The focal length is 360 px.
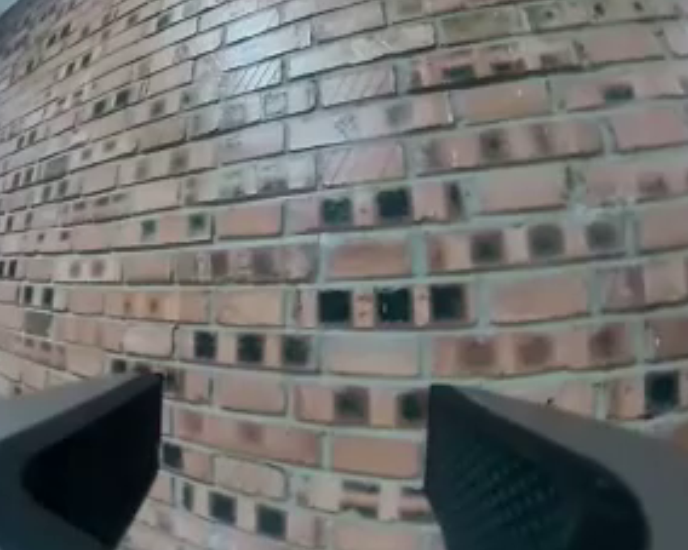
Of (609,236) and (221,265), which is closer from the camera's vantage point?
(609,236)

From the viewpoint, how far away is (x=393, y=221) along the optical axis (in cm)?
50.0

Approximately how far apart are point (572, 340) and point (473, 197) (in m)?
0.217

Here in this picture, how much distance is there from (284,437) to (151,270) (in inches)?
15.11

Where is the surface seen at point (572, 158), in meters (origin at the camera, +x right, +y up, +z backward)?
(0.301, 0.137, -0.427)

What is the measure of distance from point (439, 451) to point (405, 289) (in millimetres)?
409

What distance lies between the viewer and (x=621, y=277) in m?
0.410

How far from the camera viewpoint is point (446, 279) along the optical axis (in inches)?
18.76

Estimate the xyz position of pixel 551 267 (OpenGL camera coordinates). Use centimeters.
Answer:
(25.8, 0.1, -43.8)

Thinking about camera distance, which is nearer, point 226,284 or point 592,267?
point 592,267

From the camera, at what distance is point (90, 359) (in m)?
0.692

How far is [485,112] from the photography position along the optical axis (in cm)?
46.1

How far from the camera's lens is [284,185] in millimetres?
555

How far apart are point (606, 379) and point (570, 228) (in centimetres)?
18.9

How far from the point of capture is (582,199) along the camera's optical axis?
0.425 m

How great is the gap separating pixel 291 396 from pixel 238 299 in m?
0.170

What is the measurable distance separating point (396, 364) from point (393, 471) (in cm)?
14.8

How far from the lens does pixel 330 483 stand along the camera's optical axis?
51.5 centimetres

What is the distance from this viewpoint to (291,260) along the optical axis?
546 millimetres

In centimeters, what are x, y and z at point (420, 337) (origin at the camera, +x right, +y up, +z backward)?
(9.9, -8.3, -48.5)
